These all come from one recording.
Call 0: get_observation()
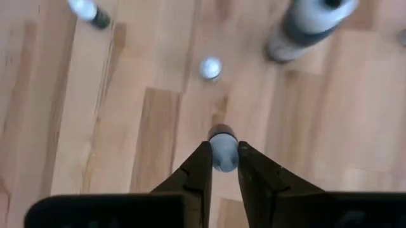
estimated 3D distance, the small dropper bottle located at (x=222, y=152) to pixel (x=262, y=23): 163mm.
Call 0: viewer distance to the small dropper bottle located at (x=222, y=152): 104mm.
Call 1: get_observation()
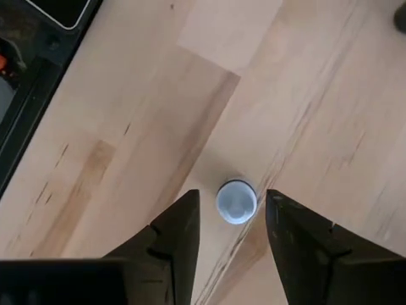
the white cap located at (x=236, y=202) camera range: 120mm.
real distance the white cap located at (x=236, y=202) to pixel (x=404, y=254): 100mm.
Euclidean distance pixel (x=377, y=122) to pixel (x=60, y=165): 180mm.
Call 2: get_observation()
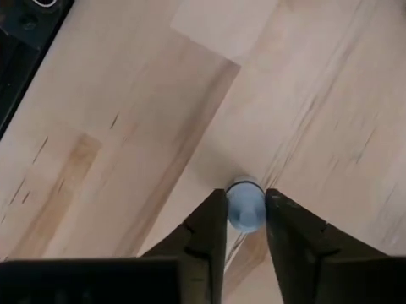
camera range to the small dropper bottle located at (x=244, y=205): 98mm.
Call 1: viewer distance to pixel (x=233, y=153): 152mm.
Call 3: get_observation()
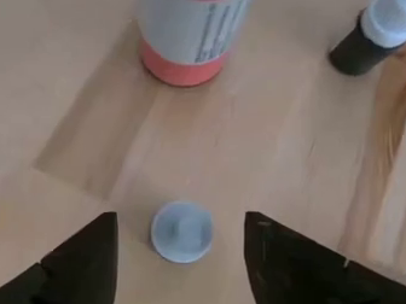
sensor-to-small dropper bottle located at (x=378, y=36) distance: 140mm.
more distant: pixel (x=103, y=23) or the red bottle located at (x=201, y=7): Pixel (x=103, y=23).
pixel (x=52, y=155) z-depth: 140mm.
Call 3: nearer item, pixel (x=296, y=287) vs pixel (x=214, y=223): Pixel (x=296, y=287).
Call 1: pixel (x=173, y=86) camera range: 156mm.
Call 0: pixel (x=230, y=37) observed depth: 212mm.
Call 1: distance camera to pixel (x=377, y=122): 144mm.
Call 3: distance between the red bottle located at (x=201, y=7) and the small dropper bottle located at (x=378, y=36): 70mm.
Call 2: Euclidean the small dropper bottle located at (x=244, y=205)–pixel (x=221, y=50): 81mm.
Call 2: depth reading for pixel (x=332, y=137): 132mm.
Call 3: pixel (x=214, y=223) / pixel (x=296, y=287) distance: 68mm.
